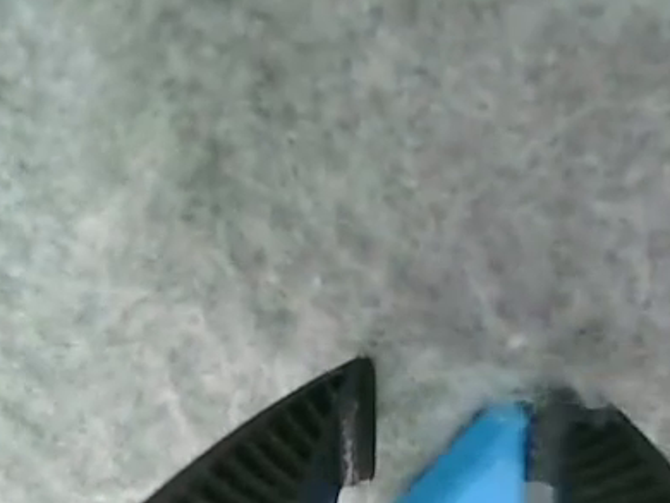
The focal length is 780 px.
How far into the scene is the spot at [480, 496], counting from the camera? (Unit: cm) Digits only.
=> 11.4
How far into the scene is the spot at [141, 31], counting from the camera? (Unit: cm) Digits only.
=> 11.5
How far into the scene is the spot at [371, 229], counting from the camera? (Unit: cm) Digits only.
=> 11.5
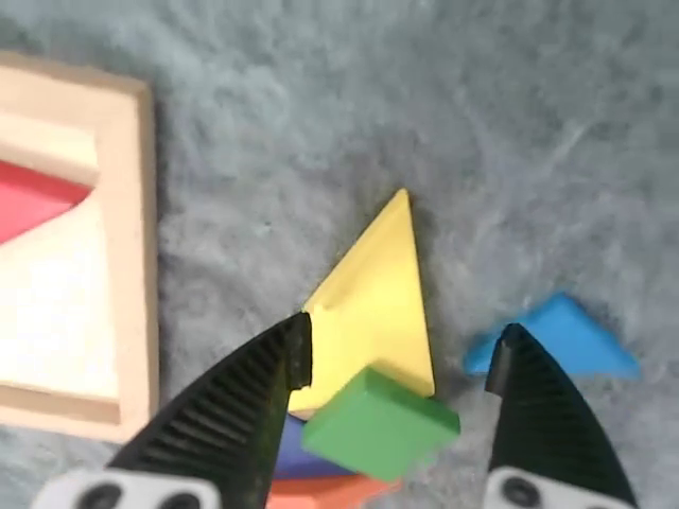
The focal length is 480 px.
How far into the scene is the spot at [244, 262], counting from the camera? (Unit: cm) Digits only.
=> 13.4
How far into the scene is the spot at [413, 124], counting from the camera? (Unit: cm) Digits only.
=> 10.8
How far into the scene is the spot at [128, 343], counting from the camera? (Unit: cm) Digits only.
=> 14.3
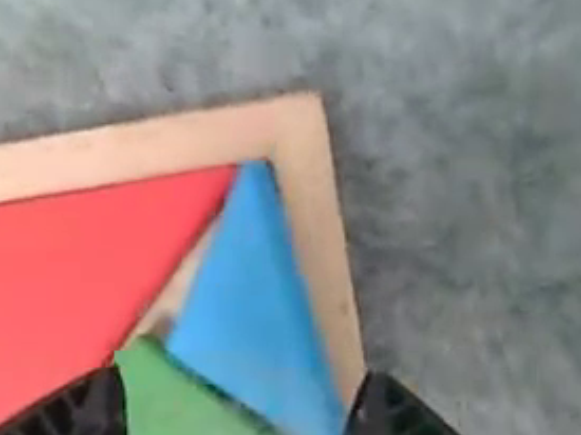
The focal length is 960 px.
How far into the scene is the spot at [55, 290], counting from the camera? (Unit: cm) Digits only.
=> 16.2
How far into the scene is the spot at [58, 429], counting from the camera? (Unit: cm) Digits only.
=> 11.3
How far into the scene is the spot at [77, 129], counting from the camera? (Unit: cm) Digits only.
=> 17.0
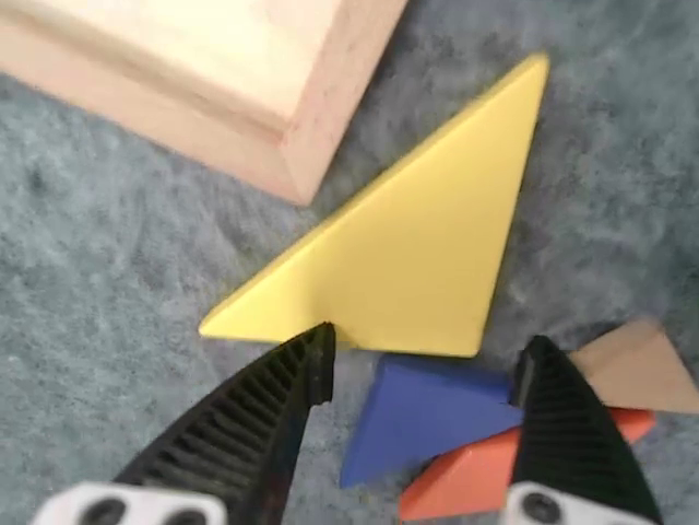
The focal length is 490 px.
How far into the scene is the spot at [559, 257], counting from the camera? (Unit: cm) Digits only.
=> 11.4
How far into the scene is the spot at [583, 27], counting from the camera? (Unit: cm) Digits only.
=> 9.1
How far into the scene is the spot at [459, 259], counting from the camera? (Unit: cm) Digits only.
=> 11.1
